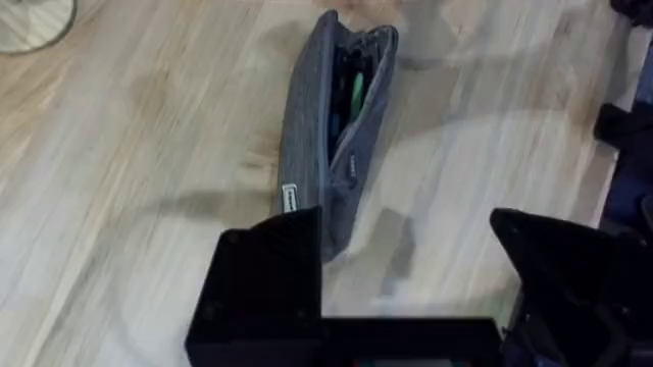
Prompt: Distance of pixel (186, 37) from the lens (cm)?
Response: 37.5 cm

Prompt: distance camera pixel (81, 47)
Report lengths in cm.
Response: 35.8 cm

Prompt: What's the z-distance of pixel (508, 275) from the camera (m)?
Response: 0.410 m

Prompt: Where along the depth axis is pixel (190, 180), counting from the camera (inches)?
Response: 14.3 in

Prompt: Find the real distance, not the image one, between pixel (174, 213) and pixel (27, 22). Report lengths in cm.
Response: 22.2 cm

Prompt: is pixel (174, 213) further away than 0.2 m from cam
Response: yes

